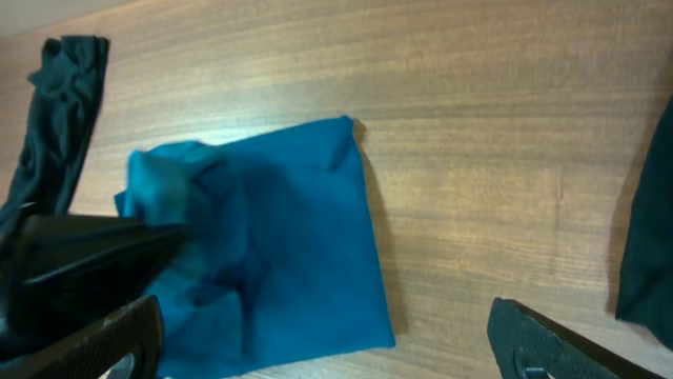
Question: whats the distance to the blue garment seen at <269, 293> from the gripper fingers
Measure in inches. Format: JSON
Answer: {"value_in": 10.5}

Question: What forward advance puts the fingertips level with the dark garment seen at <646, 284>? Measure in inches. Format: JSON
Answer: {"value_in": 5.0}

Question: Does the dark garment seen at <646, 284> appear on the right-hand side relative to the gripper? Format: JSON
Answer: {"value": true}

